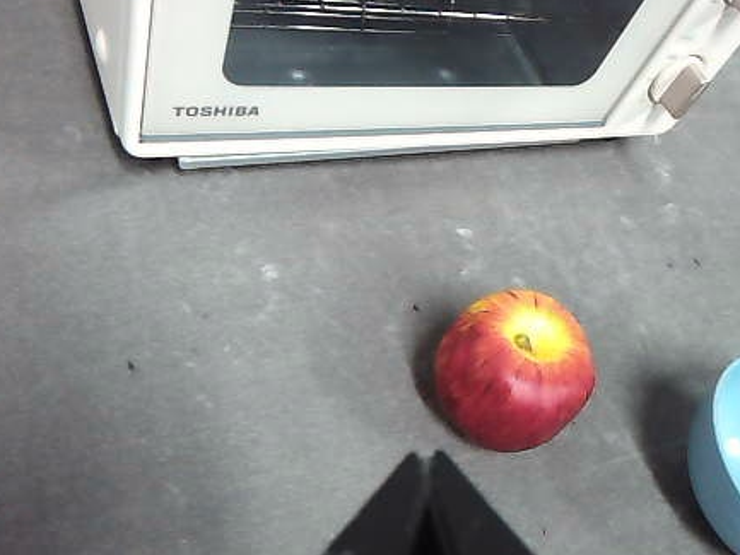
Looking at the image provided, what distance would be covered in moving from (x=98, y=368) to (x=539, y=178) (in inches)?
11.89

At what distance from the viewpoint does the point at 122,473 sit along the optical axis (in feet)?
1.065

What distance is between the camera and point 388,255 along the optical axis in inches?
17.11

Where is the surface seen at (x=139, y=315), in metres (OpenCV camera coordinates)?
(-0.106, 0.017, 0.369)

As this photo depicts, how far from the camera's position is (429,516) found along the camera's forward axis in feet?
0.335

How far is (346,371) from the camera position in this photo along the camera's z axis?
383 millimetres

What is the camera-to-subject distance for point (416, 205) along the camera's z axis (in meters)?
0.463

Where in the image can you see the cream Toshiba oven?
(416,14)

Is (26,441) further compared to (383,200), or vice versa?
(383,200)

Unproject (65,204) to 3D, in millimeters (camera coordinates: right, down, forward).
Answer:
(-148, -36, 393)

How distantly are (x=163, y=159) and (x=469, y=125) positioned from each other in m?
0.174

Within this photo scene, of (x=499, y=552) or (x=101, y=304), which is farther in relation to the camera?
(x=101, y=304)

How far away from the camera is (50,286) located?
36.5 cm

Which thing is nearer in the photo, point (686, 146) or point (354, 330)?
point (354, 330)

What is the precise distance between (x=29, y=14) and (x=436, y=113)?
9.36 inches

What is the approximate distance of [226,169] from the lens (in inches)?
17.12

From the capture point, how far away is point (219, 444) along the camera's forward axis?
1.127 ft

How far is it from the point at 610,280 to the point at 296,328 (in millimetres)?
207

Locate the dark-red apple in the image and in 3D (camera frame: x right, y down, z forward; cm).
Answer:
(516, 368), at (6.4, 4.0, 33.4)
